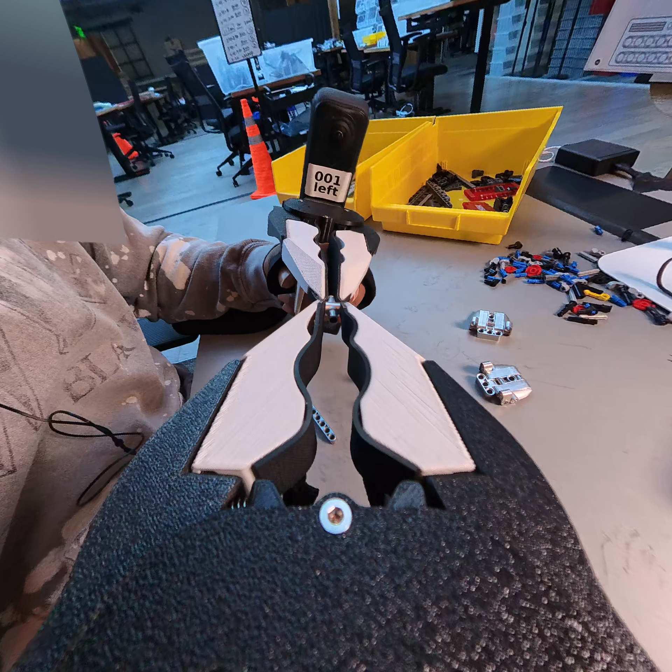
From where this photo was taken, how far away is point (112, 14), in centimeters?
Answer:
450.2 cm
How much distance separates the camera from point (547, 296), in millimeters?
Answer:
325 mm
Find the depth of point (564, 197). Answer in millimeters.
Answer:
468 mm
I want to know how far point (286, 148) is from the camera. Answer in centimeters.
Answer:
250.8 cm
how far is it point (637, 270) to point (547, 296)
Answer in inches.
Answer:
4.1 in
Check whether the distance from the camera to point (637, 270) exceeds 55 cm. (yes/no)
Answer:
no
